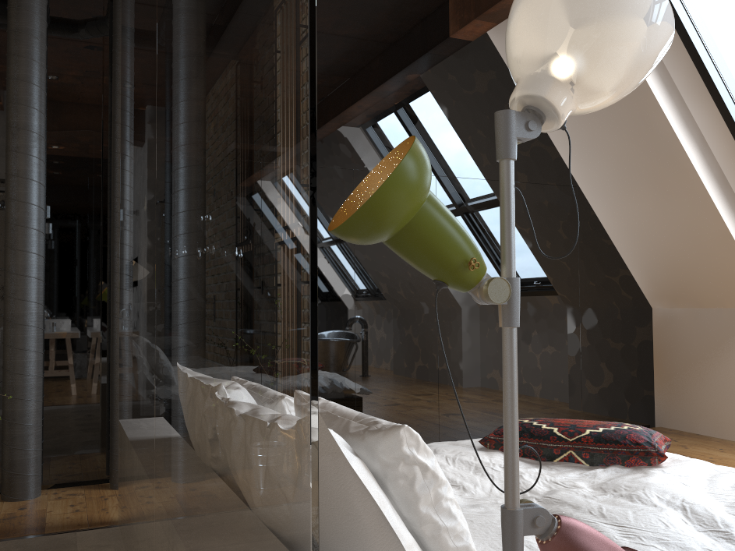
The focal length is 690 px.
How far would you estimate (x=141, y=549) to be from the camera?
235 centimetres

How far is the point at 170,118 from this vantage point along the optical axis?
5.96 ft

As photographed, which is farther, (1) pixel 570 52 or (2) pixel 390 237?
(1) pixel 570 52

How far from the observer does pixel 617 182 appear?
5.33 metres

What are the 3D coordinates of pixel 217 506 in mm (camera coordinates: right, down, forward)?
(-269, 412, 1230)

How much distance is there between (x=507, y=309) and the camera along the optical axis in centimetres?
103

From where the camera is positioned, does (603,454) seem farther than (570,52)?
Yes

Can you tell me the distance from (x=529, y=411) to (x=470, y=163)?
1.98 m

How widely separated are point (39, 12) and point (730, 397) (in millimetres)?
5360

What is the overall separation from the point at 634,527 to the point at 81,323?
3.30 metres

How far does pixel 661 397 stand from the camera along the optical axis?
5.85 m

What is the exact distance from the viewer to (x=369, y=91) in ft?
16.2

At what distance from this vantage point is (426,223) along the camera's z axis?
96 cm

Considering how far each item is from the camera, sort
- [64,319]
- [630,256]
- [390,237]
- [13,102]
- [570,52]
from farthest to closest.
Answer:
[630,256]
[64,319]
[13,102]
[570,52]
[390,237]

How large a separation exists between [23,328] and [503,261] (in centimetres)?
342

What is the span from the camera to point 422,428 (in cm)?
500

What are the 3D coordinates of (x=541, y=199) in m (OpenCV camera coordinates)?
(1.39, -0.60, 5.52)

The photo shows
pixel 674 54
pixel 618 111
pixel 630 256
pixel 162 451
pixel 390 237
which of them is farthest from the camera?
pixel 630 256

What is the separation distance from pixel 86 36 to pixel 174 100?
9.52 feet

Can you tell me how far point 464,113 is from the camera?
17.3ft

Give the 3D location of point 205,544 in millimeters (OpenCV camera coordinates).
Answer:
(-312, 517, 1325)

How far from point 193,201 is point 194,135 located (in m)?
0.14
